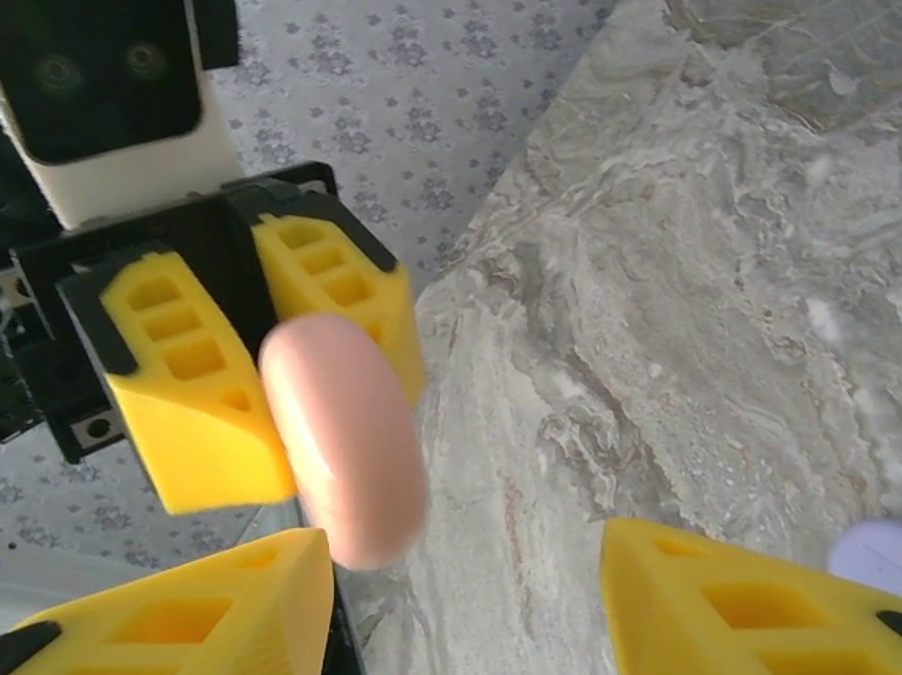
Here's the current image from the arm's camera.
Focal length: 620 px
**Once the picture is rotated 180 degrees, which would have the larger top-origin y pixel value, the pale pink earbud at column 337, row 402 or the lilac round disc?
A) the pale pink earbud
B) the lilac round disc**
A)

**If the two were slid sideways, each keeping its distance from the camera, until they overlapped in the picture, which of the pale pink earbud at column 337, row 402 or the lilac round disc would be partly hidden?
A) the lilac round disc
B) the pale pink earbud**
A)

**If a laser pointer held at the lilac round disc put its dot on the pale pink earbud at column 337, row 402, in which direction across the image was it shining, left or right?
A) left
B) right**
A)

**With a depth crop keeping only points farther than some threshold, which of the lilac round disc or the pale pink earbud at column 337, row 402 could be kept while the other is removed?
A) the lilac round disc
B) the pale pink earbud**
A)

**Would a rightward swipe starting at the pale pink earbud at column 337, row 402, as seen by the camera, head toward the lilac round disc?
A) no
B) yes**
B)

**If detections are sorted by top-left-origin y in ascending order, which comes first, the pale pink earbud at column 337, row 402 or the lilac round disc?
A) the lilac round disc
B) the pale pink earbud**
B)

